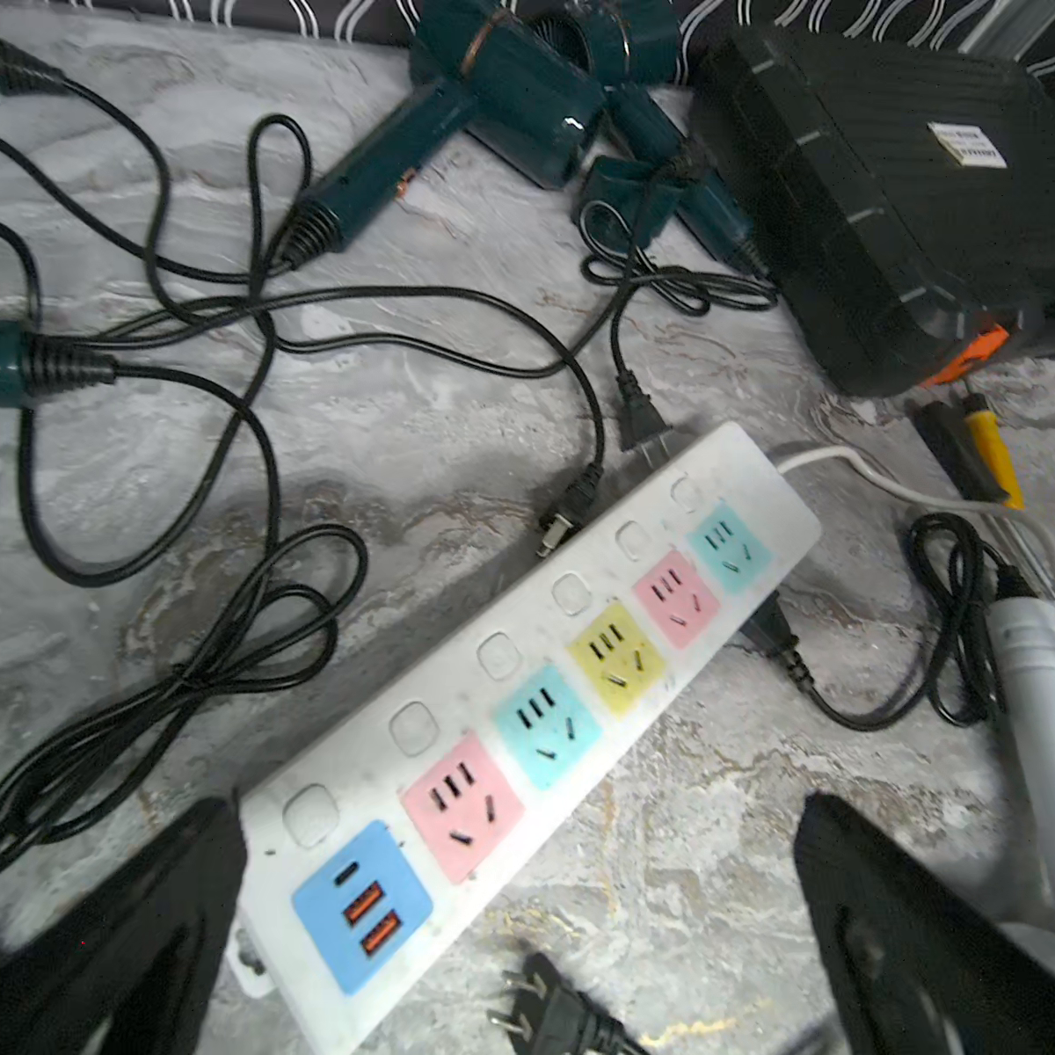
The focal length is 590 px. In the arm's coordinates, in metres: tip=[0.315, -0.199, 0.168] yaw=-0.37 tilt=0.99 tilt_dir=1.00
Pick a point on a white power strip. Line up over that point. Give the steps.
White power strip: at (391, 829)
Where the gripper would land: (412, 836)
Offset right in the picture ≈ -0.007 m
Offset up in the picture ≈ 0.002 m
Picture right, in the arm's axes = (cos(yaw), sin(yaw)) = (cos(-0.37), sin(-0.37)) = (0.932, -0.362)
Picture up, in the arm's axes = (-sin(yaw), cos(yaw)) = (0.362, 0.932)
Move = offset right × picture right + offset up × picture up = -0.007 × (0.932, -0.362) + 0.002 × (0.362, 0.932) = (-0.006, 0.004) m
Target = tip + move = (0.315, -0.199) + (-0.006, 0.004) = (0.309, -0.195) m
Distance to move = √((-0.006)² + 0.004²) = 0.007 m
Lined up to begin with (within 0.02 m)? 0.007 < 0.02, so yes
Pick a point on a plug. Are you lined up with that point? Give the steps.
Plug: at (567, 514)
Where the gripper would land: (412, 836)
Offset right in the picture ≈ 0.062 m
Offset up in the picture ≈ 0.126 m
Picture right, in the arm's axes = (cos(yaw), sin(yaw)) = (cos(-0.37), sin(-0.37)) = (0.932, -0.362)
Picture up, in the arm's axes = (-sin(yaw), cos(yaw)) = (0.362, 0.932)
Move = offset right × picture right + offset up × picture up = 0.062 × (0.932, -0.362) + 0.126 × (0.362, 0.932) = (0.103, 0.095) m
Target = tip + move = (0.315, -0.199) + (0.103, 0.095) = (0.418, -0.104) m
Distance to move = √(0.103² + 0.095²) = 0.140 m
Lined up (within 0.02 m)? 0.140 ≥ 0.02, so no
